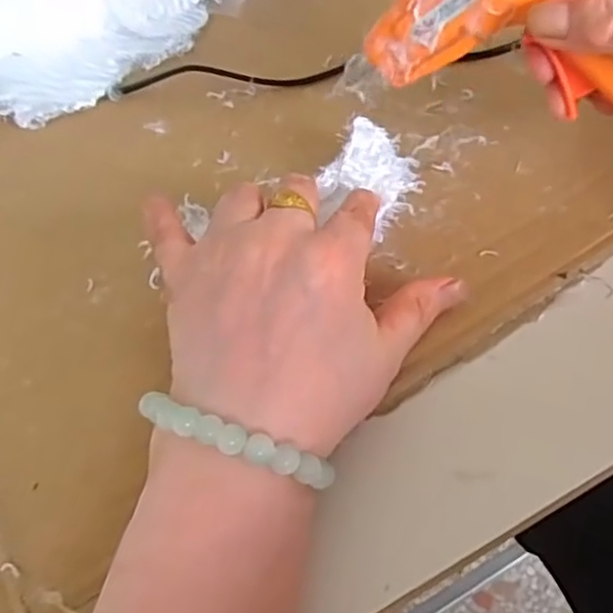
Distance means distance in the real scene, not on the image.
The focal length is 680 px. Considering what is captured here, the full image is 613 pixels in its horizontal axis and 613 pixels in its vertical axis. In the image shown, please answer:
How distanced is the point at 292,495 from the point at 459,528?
2.71 inches

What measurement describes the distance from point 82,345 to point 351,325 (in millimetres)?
136

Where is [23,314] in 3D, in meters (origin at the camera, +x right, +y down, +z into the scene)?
(-0.133, 0.003, 0.346)

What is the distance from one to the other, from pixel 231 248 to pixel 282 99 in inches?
6.53

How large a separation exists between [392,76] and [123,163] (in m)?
0.172

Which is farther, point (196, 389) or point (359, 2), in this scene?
point (359, 2)

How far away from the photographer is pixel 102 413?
30.8 centimetres

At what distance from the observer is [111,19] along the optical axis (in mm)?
442

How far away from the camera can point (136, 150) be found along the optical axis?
397mm

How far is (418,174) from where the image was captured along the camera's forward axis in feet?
1.138

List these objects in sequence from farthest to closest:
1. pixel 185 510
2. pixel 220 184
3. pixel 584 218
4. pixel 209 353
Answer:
pixel 220 184, pixel 584 218, pixel 209 353, pixel 185 510

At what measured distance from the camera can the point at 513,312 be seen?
0.986 feet

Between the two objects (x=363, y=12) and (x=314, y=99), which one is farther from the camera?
(x=363, y=12)

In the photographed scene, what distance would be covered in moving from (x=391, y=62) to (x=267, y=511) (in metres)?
0.186

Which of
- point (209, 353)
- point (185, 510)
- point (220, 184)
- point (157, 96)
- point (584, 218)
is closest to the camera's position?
point (185, 510)

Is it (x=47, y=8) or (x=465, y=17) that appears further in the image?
(x=47, y=8)

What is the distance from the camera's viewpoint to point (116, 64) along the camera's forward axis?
432 millimetres

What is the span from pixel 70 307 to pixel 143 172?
0.293ft

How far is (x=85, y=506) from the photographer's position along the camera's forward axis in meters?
0.287

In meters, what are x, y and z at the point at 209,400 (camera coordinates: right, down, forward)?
(-0.032, 0.032, 0.240)

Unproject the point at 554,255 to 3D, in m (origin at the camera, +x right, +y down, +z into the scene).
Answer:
(0.119, -0.025, 0.312)

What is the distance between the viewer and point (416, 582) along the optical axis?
247 mm

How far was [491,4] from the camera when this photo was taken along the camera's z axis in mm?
258
